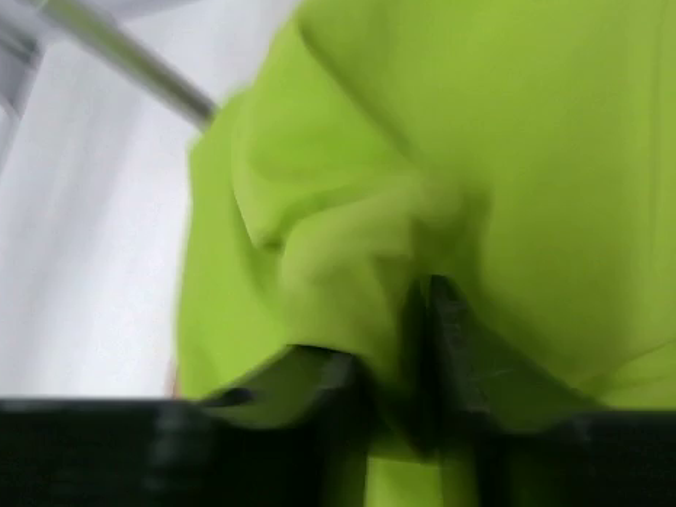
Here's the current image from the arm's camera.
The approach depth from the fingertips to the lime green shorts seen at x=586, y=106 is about 2.9 in.
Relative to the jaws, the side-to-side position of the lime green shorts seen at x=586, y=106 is 2.7 in to the right.
